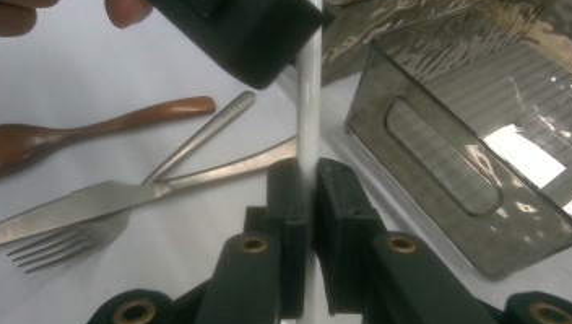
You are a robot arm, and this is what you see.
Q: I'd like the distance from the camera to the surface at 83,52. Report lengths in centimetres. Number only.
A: 29.6
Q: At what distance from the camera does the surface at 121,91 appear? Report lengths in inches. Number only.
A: 10.9
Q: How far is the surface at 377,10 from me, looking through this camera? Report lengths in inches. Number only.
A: 10.3
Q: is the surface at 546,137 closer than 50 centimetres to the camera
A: yes
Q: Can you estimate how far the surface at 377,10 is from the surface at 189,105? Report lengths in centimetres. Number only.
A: 15.7
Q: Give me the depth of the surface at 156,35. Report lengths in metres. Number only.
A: 0.318
